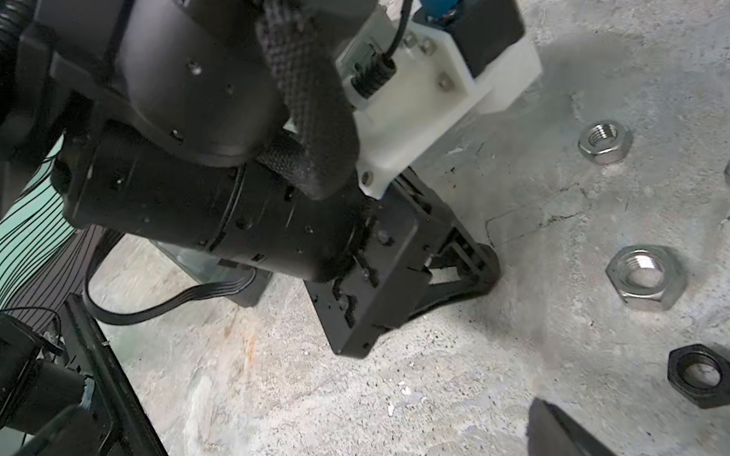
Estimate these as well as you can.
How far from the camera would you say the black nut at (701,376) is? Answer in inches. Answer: 7.4
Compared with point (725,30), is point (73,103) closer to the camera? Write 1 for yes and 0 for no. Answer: 1
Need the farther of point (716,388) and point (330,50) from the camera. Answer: point (716,388)
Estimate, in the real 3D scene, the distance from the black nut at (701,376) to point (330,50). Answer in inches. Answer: 7.2
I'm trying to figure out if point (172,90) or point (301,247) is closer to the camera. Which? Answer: point (172,90)
